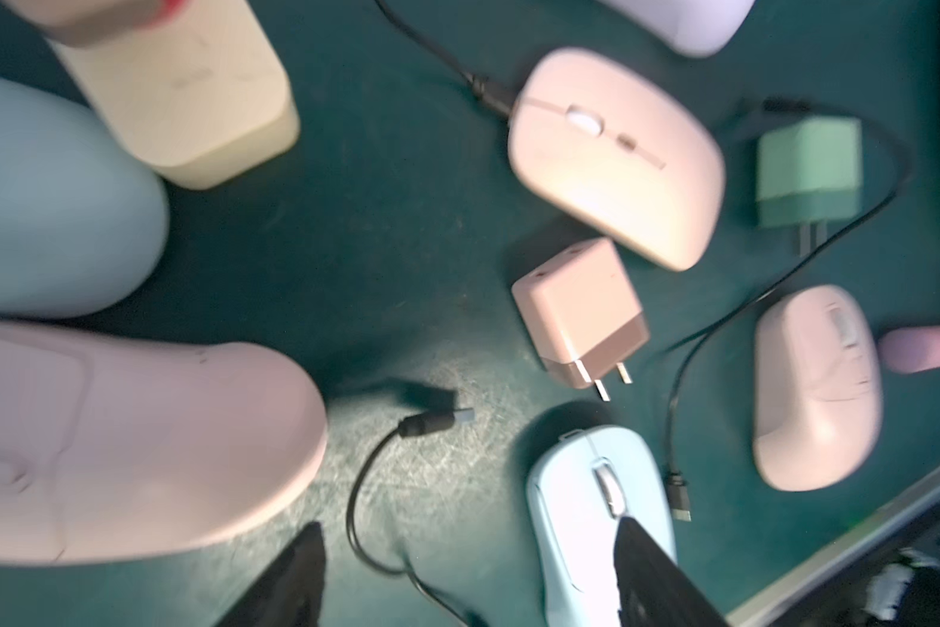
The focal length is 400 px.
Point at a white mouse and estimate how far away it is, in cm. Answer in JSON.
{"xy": [817, 364], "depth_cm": 20.3}
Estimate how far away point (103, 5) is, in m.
0.08
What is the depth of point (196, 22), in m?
0.10
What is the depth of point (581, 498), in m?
0.17
